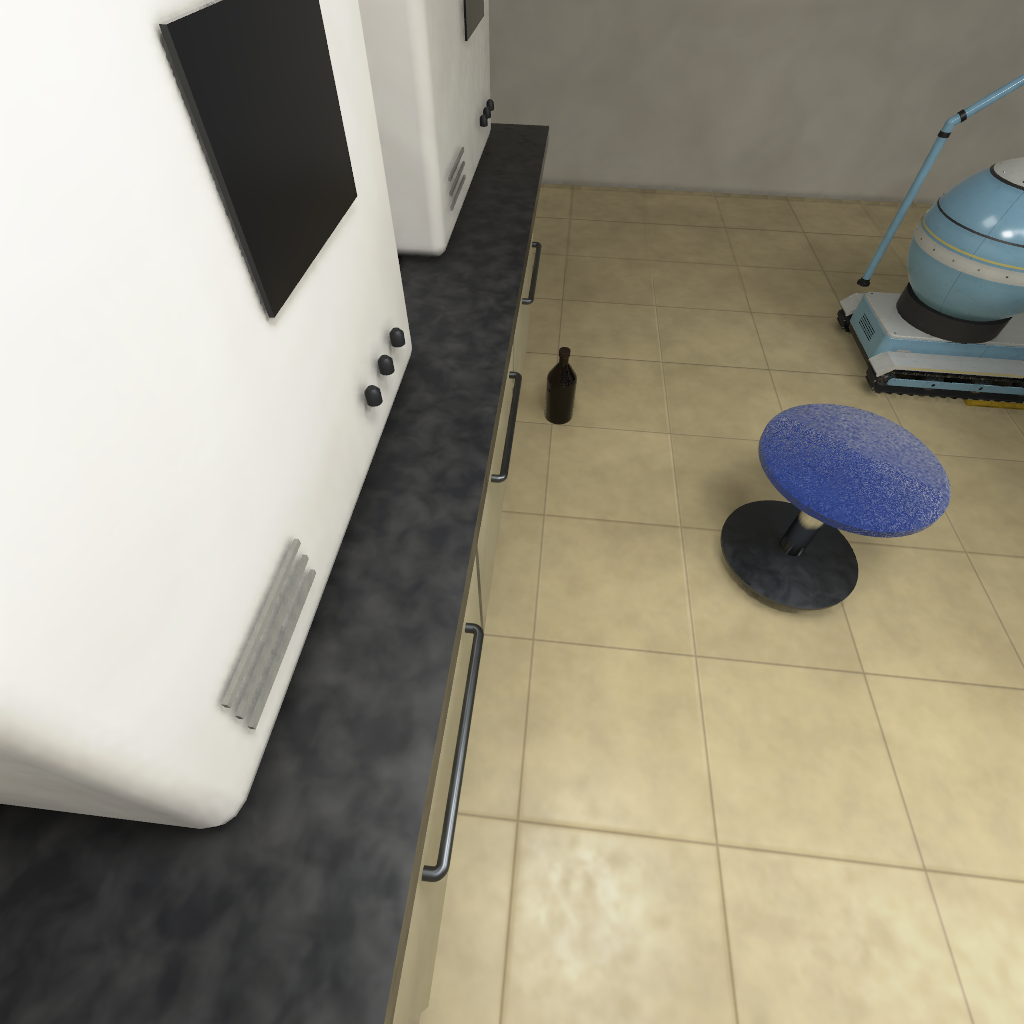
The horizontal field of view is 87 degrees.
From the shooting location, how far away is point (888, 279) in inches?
110.21

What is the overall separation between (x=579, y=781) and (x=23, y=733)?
120.8cm

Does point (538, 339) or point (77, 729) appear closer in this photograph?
point (77, 729)

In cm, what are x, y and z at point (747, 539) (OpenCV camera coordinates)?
(72.4, 8.5, 166.3)

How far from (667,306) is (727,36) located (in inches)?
63.34

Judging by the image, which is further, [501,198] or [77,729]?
[501,198]

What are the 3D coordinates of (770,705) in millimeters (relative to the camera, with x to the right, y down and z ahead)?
(677, 507, 1416)

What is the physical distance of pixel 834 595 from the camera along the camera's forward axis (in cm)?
155.2

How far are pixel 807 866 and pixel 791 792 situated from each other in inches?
5.85

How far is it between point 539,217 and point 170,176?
3260 mm

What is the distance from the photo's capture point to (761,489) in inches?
74.26

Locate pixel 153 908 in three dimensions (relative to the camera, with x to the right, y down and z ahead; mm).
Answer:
(-328, 362, 494)

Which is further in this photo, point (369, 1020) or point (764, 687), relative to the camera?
point (764, 687)

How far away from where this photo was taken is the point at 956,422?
2.12m

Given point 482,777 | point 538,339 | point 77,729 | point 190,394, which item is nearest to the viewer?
point 77,729

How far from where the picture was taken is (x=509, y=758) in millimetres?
1328

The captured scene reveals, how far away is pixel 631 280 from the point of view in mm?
2766

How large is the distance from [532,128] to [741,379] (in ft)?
4.07

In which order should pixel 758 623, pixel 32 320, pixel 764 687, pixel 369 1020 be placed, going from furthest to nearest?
pixel 758 623 > pixel 764 687 > pixel 369 1020 > pixel 32 320

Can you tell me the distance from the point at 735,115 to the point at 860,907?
3.76 m

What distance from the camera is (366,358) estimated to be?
754 mm

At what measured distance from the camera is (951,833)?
123.8cm

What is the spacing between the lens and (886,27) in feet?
9.15
